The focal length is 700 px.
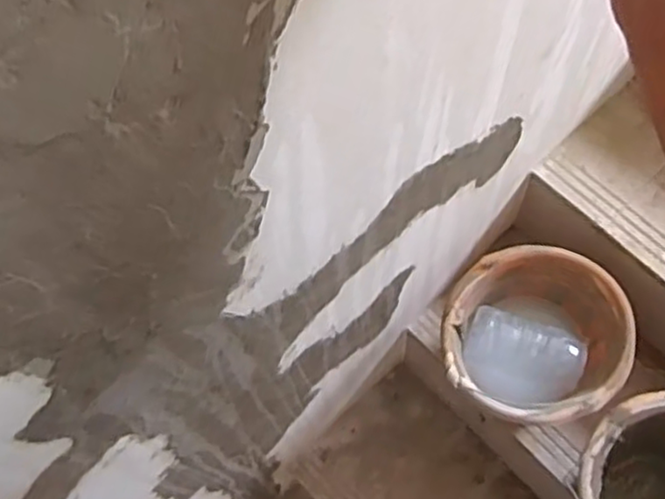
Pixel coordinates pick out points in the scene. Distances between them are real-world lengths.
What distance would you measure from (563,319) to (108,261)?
2.452 feet

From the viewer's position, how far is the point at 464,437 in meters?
1.168

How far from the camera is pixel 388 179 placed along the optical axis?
645 millimetres

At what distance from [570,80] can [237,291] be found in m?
0.496

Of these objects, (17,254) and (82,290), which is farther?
(82,290)

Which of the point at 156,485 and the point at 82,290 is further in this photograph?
the point at 156,485

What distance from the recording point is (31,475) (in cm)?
54.2

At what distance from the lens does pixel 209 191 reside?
45.3cm

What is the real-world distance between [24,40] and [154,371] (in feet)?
1.080

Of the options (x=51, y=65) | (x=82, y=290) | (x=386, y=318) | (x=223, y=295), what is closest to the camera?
(x=51, y=65)

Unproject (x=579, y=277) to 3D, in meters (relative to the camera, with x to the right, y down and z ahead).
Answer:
(0.361, 0.040, 0.989)

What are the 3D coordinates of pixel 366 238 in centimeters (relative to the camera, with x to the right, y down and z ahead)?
(3.5, -1.0, 70.0)

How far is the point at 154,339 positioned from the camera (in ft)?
1.754

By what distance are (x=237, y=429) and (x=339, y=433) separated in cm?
36.8

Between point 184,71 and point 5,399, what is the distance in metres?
0.243

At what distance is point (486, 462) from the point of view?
3.740ft

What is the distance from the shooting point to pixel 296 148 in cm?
49.0

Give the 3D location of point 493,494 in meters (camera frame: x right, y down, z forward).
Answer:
(0.268, 0.406, 1.114)

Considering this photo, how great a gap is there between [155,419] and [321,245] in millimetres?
220

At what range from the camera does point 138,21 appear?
326 millimetres

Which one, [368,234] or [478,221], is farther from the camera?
[478,221]

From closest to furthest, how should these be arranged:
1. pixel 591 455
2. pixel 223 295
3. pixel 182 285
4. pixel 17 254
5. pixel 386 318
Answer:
pixel 17 254 < pixel 182 285 < pixel 223 295 < pixel 591 455 < pixel 386 318

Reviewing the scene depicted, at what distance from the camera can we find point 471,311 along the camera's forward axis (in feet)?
3.165
